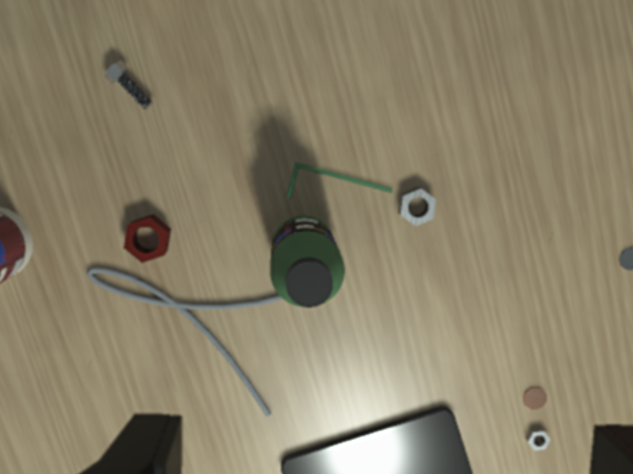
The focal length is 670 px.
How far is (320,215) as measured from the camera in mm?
531

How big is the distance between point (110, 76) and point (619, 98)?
38.8cm

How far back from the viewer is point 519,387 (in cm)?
56.7

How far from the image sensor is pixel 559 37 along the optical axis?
1.686ft

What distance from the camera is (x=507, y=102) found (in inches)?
20.52

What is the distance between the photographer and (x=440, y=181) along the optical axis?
1.740 ft

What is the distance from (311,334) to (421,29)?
0.837ft

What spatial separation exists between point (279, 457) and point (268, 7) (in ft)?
1.199

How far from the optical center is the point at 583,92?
523 mm

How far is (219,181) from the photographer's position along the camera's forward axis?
521 mm

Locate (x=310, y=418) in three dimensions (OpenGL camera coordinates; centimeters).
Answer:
(-0.6, -15.2, -56.3)

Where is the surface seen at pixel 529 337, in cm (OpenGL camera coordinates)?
(17.4, -8.2, -55.9)

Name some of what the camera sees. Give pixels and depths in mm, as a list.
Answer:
- bolt (126, 83): 492 mm
- bottle (305, 262): 420 mm
- nut (424, 214): 525 mm
- hex key (332, 175): 521 mm

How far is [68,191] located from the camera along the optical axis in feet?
1.693
